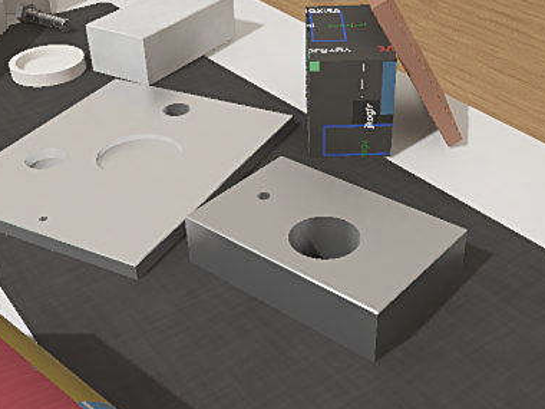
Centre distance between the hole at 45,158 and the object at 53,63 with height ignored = 14 cm
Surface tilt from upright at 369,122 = 0 degrees
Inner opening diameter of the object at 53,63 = 4 cm
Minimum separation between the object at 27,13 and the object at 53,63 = 4 cm
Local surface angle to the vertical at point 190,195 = 90 degrees
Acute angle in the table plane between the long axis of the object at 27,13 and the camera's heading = 51 degrees
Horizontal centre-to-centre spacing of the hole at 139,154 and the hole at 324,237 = 14 cm
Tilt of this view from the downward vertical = 56 degrees
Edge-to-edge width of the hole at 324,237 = 3 cm
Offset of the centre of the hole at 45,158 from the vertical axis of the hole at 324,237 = 18 cm
